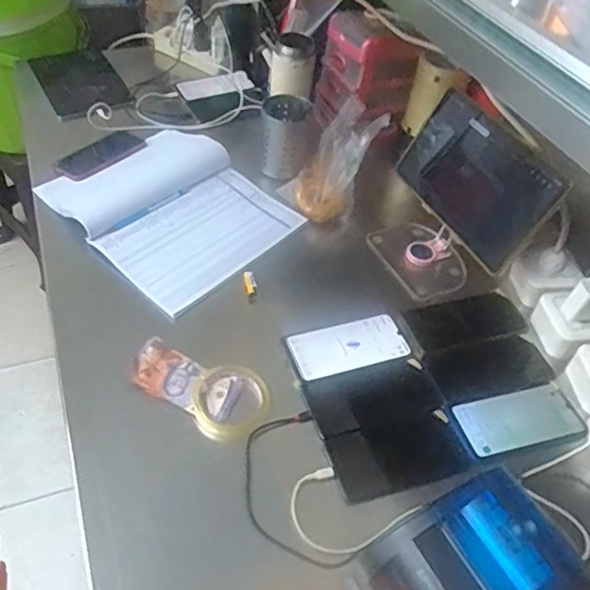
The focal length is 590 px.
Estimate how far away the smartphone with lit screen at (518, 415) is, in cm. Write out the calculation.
Edges: (464, 435), (574, 409)
Actual size across the view ≈ 14.2 cm
Size in pixels = sqrt((574 - 464)^2 + (435 - 409)^2) = 113 px
Distance from the camera = focal length * actual size / size in pixels = 590 * 14.2 / 113 = 74.1 cm
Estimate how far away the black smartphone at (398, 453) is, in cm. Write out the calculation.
Edges: (335, 476), (461, 441)
Actual size across the view ≈ 15.6 cm
Size in pixels = sqrt((461 - 335)^2 + (476 - 441)^2) = 131 px
Distance from the camera = focal length * actual size / size in pixels = 590 * 15.6 / 131 = 70.3 cm
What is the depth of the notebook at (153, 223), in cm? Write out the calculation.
Edges: (34, 189), (304, 222)
Actual size across the view ≈ 45.7 cm
Size in pixels = sqrt((304 - 34)^2 + (222 - 189)^2) = 272 px
Distance from the camera = focal length * actual size / size in pixels = 590 * 45.7 / 272 = 99.1 cm
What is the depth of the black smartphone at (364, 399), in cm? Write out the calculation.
Edges: (311, 416), (435, 384)
Actual size across the view ≈ 16.6 cm
Size in pixels = sqrt((435 - 311)^2 + (416 - 384)^2) = 128 px
Distance from the camera = focal length * actual size / size in pixels = 590 * 16.6 / 128 = 76.5 cm
